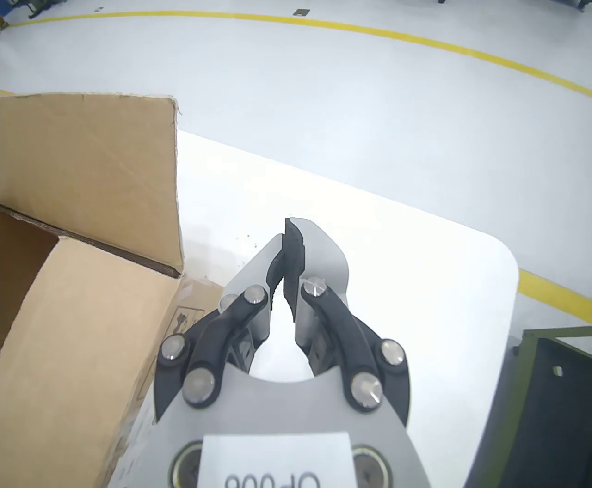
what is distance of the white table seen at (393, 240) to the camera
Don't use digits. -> twelve inches
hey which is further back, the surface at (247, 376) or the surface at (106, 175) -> the surface at (106, 175)
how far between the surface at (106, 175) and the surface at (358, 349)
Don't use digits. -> eight inches
